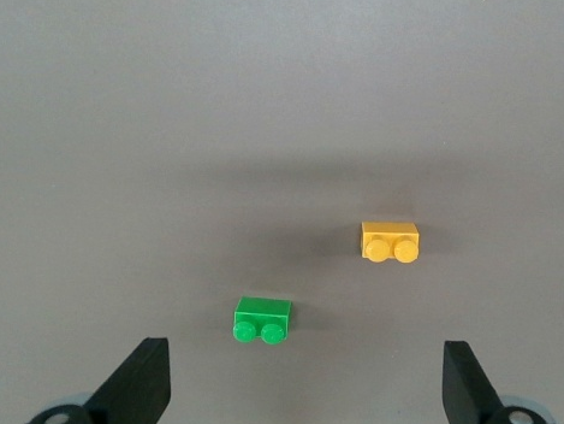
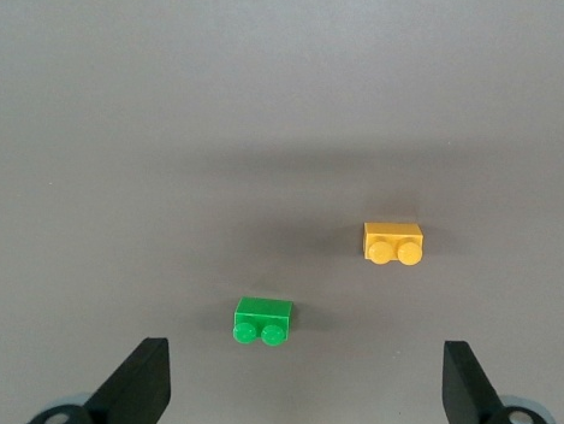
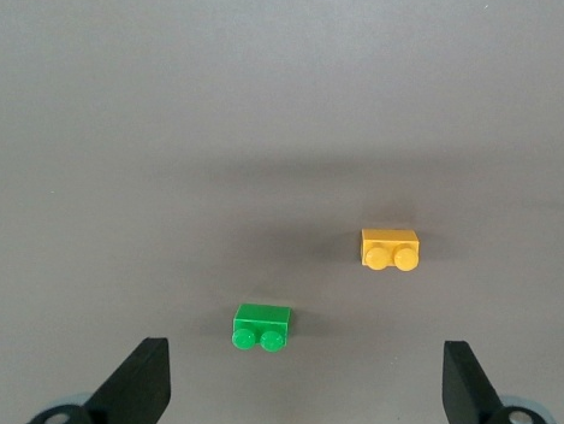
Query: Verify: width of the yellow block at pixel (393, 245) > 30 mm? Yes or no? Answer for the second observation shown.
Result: yes
